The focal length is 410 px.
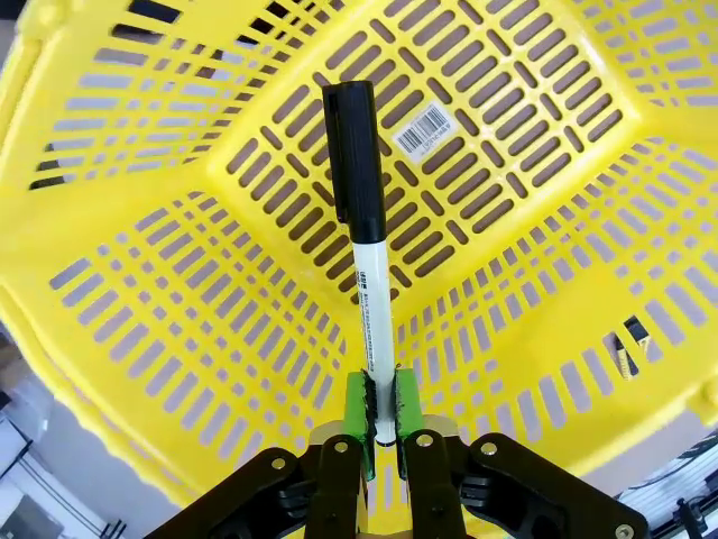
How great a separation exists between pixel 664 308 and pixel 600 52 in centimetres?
18.2

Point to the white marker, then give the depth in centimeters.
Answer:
[370, 291], 12.6 centimeters

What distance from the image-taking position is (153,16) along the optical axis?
0.117 metres

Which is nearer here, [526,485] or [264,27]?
[526,485]

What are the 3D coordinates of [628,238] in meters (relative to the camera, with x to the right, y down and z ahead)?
(0.142, -0.018, 0.179)

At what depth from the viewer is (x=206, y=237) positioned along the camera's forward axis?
0.257 metres

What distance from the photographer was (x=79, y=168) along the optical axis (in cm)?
16.0

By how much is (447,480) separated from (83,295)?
0.605 feet

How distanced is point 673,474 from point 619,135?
2.377 ft

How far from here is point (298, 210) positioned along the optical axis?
0.958 ft

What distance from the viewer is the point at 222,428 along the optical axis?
0.193 metres

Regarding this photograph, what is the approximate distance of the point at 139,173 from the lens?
0.215m

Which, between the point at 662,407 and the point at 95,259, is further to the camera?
the point at 95,259

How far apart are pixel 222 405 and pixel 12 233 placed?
141mm

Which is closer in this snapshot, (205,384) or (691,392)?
(691,392)

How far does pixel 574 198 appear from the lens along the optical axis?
9.47 inches

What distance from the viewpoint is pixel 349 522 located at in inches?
2.91

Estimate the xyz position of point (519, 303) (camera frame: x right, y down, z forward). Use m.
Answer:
(0.092, 0.017, 0.217)
